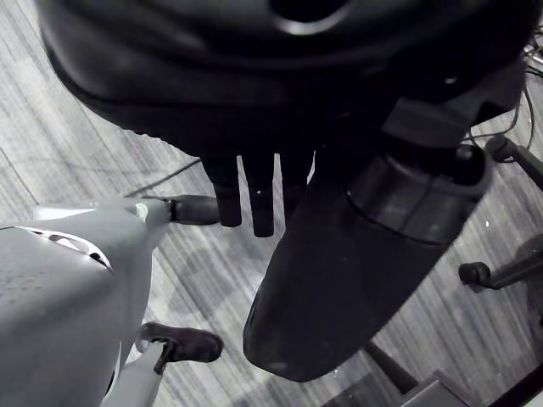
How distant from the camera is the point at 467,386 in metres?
0.81

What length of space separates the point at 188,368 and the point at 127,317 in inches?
20.97

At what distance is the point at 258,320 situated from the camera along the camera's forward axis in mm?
98

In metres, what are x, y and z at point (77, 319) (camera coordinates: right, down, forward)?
(-0.127, 0.064, 0.157)

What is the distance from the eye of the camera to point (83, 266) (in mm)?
189

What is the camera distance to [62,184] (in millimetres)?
581

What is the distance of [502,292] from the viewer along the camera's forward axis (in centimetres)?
81.3

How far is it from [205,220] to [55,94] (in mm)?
425

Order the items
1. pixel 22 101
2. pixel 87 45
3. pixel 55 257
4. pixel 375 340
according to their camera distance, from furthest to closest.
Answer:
pixel 375 340, pixel 22 101, pixel 55 257, pixel 87 45

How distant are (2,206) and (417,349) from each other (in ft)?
3.67

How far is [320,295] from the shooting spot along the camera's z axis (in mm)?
79

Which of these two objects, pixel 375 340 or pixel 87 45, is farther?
pixel 375 340

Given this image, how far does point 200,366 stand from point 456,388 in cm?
55.8

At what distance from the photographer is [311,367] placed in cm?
10.8

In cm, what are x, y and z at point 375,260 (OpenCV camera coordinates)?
(2.3, 1.2, 6.7)

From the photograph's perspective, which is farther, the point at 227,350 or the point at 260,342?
the point at 227,350

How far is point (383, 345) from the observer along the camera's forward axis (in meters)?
0.75

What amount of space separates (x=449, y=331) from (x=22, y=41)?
1312mm

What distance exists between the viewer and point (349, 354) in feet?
0.32

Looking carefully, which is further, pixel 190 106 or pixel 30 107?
pixel 30 107

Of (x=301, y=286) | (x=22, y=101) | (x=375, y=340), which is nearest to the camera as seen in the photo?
(x=301, y=286)

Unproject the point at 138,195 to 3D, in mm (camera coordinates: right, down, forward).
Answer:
(-346, -43, 609)

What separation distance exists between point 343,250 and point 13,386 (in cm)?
15.2
